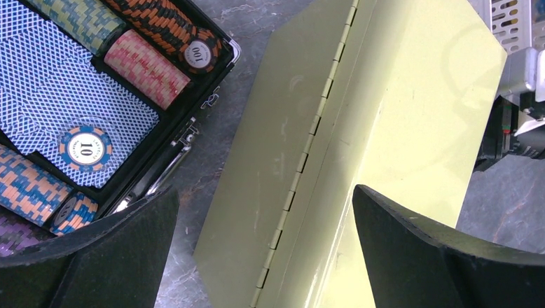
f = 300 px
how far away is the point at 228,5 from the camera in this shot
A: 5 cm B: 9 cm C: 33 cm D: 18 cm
C
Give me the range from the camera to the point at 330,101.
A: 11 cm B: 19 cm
B
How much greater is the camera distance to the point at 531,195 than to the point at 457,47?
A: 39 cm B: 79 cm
A
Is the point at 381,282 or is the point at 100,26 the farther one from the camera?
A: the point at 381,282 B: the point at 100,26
B
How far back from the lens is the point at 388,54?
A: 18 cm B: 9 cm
A
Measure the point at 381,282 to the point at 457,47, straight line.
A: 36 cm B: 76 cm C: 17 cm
C
